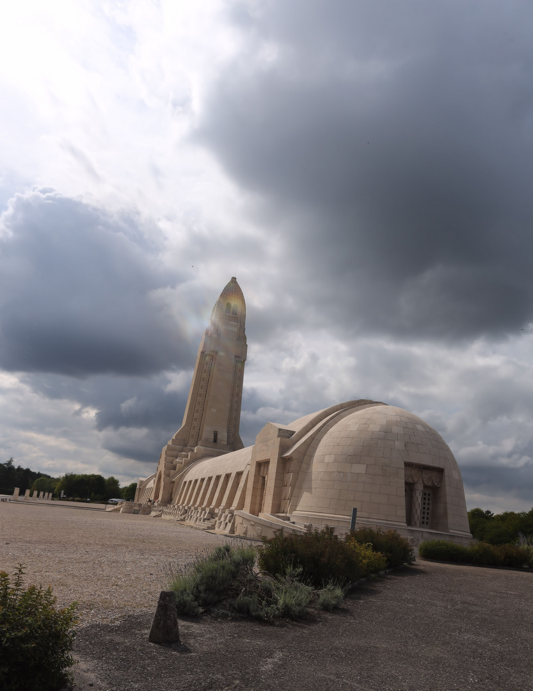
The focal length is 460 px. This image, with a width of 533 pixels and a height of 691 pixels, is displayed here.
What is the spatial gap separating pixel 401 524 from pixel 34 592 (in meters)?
16.1

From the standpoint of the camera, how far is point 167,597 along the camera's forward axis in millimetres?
4945

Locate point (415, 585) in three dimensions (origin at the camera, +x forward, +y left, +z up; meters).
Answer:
(10.05, -3.23, -5.20)

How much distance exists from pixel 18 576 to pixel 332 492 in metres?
15.8

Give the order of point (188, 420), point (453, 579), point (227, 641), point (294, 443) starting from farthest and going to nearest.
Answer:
1. point (188, 420)
2. point (294, 443)
3. point (453, 579)
4. point (227, 641)

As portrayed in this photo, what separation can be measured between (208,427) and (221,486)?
73.3ft

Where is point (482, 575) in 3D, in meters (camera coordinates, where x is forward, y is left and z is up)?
(12.80, -5.94, -6.34)

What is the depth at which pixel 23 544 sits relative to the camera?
1045cm

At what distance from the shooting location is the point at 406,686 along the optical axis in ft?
14.5

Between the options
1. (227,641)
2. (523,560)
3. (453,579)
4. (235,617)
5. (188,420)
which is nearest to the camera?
(227,641)

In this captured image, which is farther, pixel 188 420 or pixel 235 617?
pixel 188 420

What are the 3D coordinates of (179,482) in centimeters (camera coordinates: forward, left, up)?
(4891, 916, -1445)

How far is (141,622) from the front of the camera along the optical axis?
5383mm

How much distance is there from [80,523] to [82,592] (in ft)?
43.7

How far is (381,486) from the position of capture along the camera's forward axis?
18.0 metres

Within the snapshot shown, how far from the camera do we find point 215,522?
80.5 ft

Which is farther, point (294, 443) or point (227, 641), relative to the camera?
point (294, 443)

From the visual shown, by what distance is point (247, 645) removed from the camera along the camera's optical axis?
5230 millimetres

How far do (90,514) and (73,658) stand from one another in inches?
1021

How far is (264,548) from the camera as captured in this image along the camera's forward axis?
937 cm

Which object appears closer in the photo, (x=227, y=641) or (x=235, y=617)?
(x=227, y=641)

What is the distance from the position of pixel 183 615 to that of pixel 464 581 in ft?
26.7

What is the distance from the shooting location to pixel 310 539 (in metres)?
9.67
